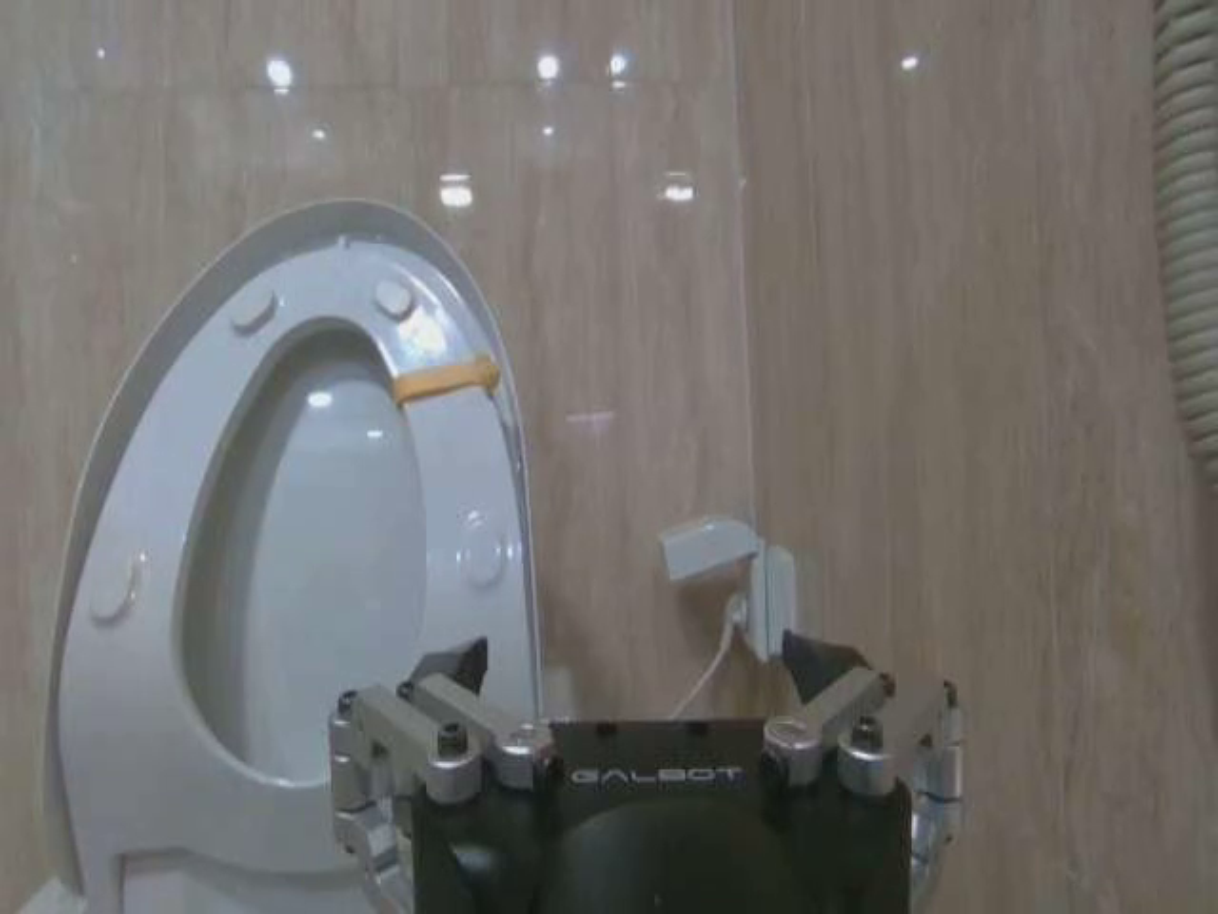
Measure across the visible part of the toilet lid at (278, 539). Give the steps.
Actual size ≈ 38.1 cm
Edges: (67, 553), (528, 523)
Size in pixels = √((528 - 67)² + (553 - 523)²) = 462 px
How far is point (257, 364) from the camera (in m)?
0.562
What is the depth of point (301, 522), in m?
0.577
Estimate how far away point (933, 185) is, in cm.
44.9
